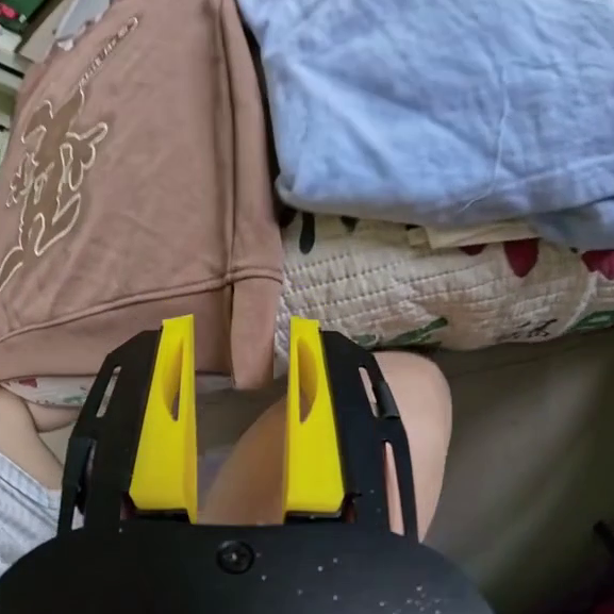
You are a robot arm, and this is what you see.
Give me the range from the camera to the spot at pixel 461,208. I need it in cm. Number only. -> 14.0
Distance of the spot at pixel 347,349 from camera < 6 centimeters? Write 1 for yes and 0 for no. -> 0
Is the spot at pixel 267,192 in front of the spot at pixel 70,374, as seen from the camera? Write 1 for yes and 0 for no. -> 1
